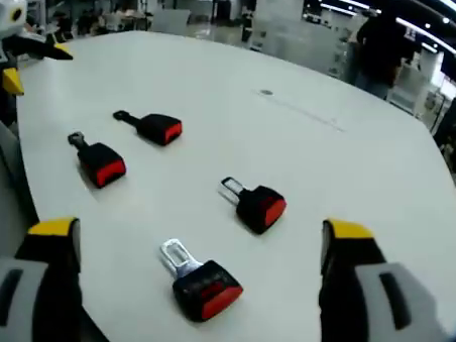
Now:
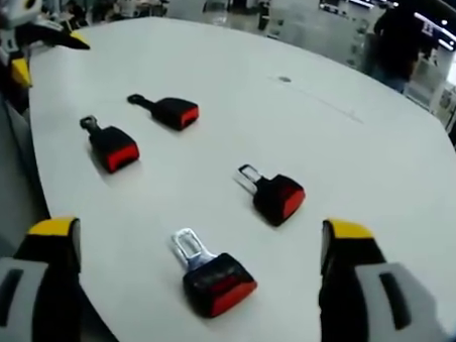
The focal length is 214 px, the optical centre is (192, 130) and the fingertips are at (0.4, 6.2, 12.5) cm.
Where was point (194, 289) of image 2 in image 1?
[183, 295]
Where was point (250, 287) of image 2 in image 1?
[237, 291]
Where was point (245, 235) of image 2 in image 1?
[230, 244]
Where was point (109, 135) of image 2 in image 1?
[96, 151]
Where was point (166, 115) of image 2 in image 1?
[151, 131]
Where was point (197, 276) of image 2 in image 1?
[185, 283]
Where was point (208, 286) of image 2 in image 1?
[196, 292]
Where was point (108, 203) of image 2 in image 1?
[98, 217]
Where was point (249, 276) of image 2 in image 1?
[235, 282]
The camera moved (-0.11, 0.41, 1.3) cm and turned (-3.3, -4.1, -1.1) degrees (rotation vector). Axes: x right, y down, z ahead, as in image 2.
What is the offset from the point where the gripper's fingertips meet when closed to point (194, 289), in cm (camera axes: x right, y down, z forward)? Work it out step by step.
In image 1: (183, 295)
Lens distortion: too large to triangulate
Depth by eye ≈ 13.2 cm
Right of the camera ≈ 0.1 cm
Down from the camera ≈ 12.2 cm
From the fingertips = (right, down, depth) − fingertips = (0.1, 12.2, 13.2) − (0.4, 6.2, 12.5) = (-0.3, 6.0, 0.7) cm
Is that point where the fingertips would close? no
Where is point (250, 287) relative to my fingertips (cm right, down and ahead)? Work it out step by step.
In image 1: (237, 291)
Lens distortion: too large to triangulate
Depth by eye ≈ 13.4 cm
Right of the camera ≈ 4.7 cm
Down from the camera ≈ 12.6 cm
From the fingertips = (right, down, depth) − fingertips = (4.7, 12.6, 13.4) − (0.4, 6.2, 12.5) = (4.3, 6.4, 0.9) cm
Is that point where the fingertips would close? no
